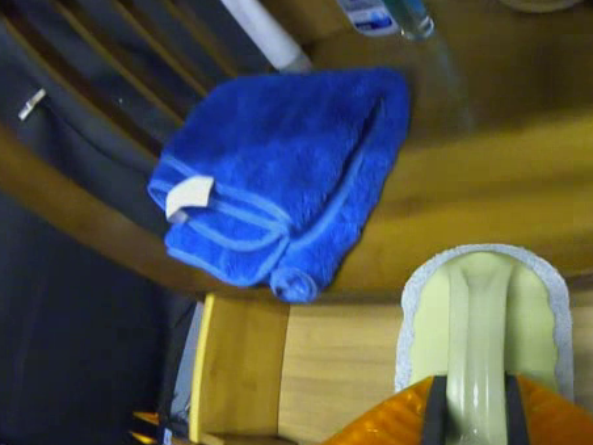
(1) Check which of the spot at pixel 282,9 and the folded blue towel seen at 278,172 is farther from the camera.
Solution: the spot at pixel 282,9
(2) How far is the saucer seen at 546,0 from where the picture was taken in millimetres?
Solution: around 267 mm
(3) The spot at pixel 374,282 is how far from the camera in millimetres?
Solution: around 259 mm
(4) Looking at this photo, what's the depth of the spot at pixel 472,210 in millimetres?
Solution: around 237 mm
